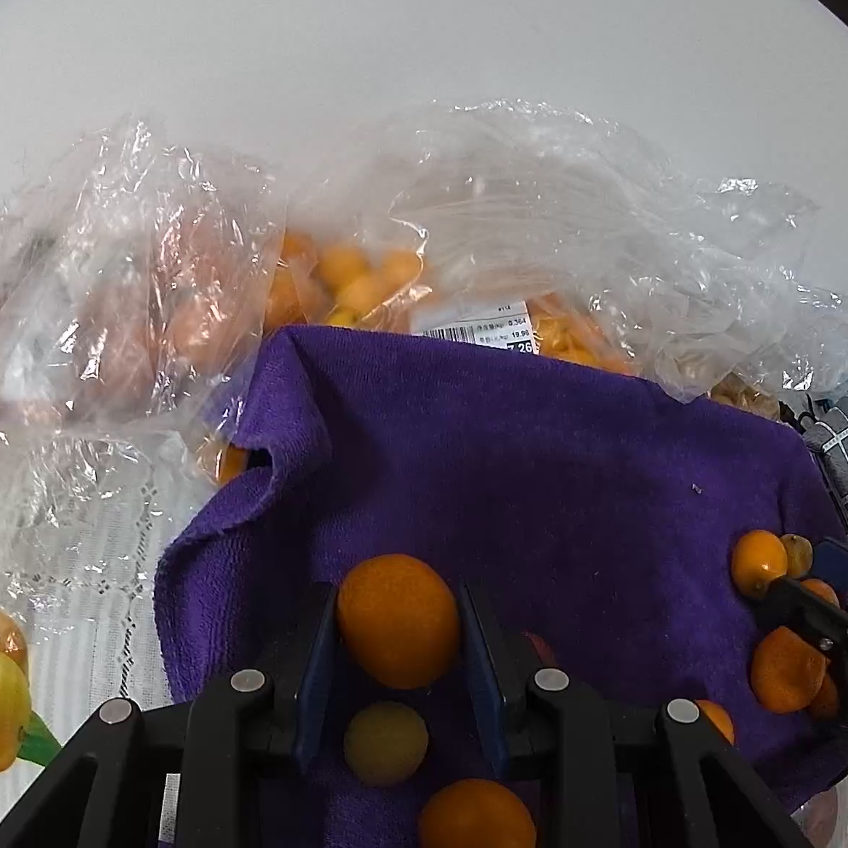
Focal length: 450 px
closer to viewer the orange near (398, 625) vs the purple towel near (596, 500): the orange
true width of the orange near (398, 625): 3.0 centimetres
